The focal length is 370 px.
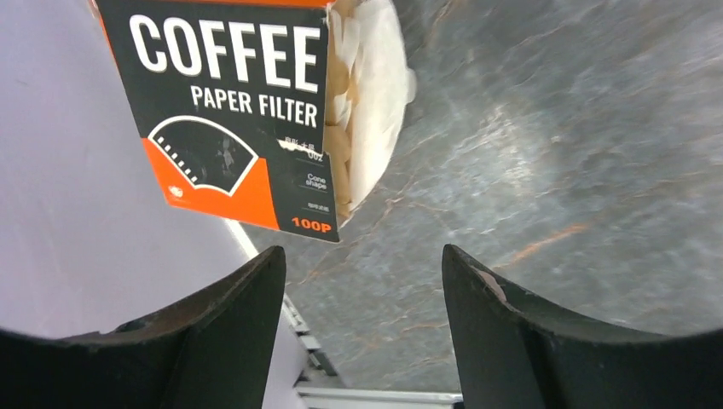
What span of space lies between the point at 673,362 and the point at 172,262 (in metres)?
0.423

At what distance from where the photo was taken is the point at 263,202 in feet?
0.734

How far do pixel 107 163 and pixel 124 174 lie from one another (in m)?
0.017

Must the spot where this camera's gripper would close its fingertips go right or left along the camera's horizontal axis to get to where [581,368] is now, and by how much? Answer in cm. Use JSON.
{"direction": "right", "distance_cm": 3.3}

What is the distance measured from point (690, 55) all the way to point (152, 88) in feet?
0.922

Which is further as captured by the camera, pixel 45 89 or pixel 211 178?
pixel 45 89

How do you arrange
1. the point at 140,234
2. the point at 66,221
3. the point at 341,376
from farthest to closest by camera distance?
the point at 341,376 → the point at 140,234 → the point at 66,221

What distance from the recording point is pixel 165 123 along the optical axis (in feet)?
0.702

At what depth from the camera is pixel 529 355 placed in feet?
0.228

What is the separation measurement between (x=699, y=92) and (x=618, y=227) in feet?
0.287

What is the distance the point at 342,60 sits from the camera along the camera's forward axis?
6.90 inches

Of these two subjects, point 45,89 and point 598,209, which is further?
point 45,89

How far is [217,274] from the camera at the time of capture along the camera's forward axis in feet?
1.401

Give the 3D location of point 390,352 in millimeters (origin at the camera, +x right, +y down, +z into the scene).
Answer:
(24, 152, 381)

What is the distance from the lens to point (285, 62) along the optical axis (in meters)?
0.170

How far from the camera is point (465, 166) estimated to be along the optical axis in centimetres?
25.3

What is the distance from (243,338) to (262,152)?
0.415 feet

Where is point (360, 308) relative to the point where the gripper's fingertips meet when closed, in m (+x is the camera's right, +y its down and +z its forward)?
(-0.005, 0.083, 0.216)

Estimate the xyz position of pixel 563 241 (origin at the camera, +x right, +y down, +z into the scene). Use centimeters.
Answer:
(13.5, 2.5, 25.4)

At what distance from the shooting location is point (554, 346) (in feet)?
0.196

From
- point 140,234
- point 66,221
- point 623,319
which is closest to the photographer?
point 623,319

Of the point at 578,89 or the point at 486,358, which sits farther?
the point at 578,89

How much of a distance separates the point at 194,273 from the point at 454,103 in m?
0.329

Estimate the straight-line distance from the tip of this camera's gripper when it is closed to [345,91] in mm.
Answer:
85

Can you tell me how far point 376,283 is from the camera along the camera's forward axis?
0.340m

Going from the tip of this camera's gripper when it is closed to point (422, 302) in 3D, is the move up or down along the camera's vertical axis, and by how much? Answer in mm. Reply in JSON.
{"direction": "down", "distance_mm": 68}

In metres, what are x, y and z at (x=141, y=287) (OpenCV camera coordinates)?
(-0.220, 0.080, 0.357)
